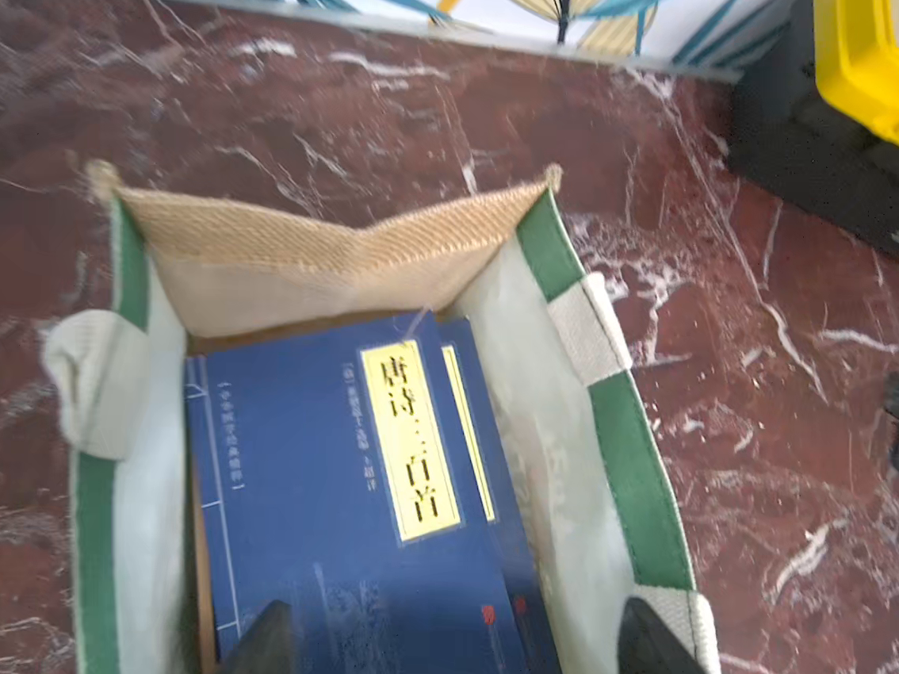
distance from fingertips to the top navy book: 18.3 centimetres
